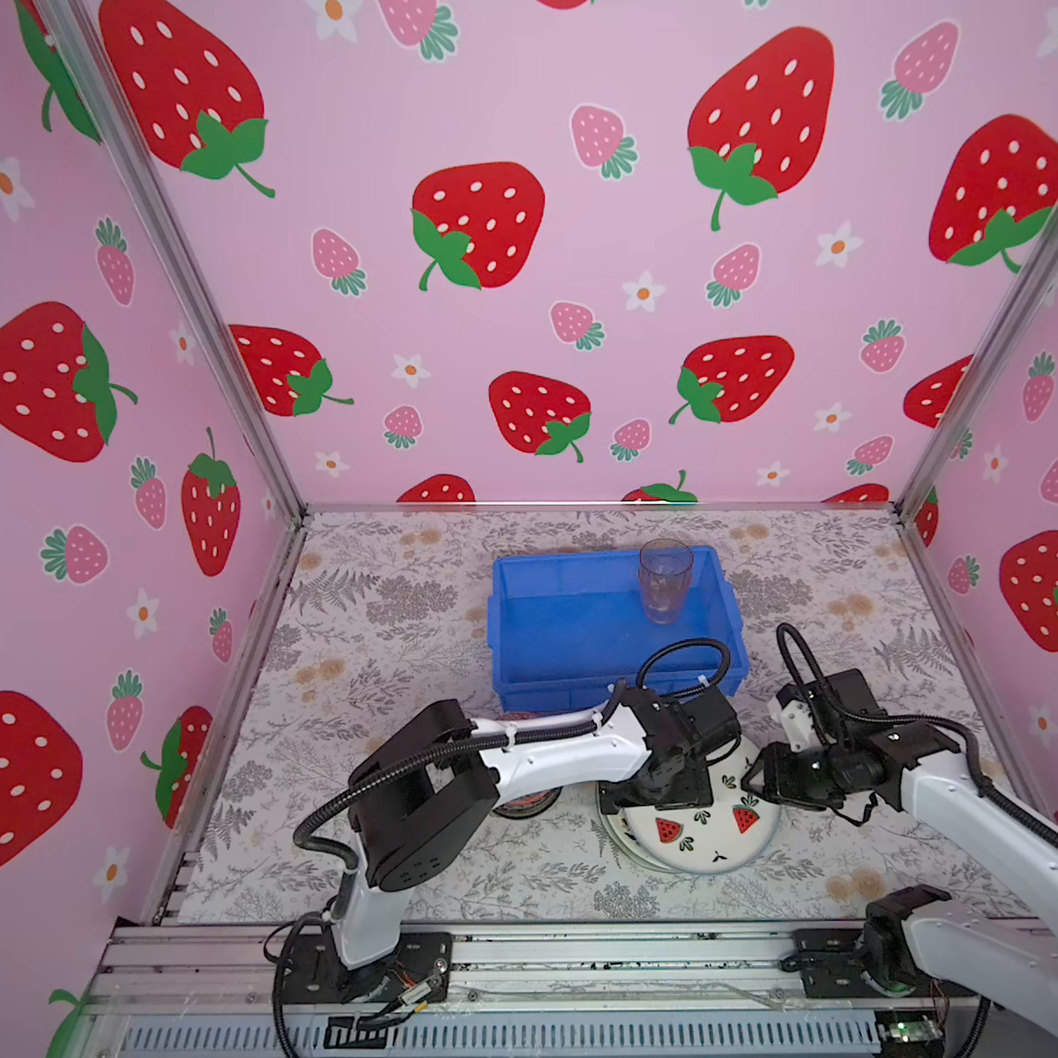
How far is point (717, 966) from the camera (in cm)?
77.2
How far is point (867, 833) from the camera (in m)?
0.860
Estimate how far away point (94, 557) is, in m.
0.752
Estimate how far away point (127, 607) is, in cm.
81.2
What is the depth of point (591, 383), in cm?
107.2
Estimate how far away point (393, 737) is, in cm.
51.7
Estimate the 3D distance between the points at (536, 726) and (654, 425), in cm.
73.7
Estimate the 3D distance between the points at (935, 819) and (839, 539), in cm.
71.2
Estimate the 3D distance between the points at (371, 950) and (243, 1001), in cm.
24.6
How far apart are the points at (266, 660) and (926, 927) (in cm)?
95.0
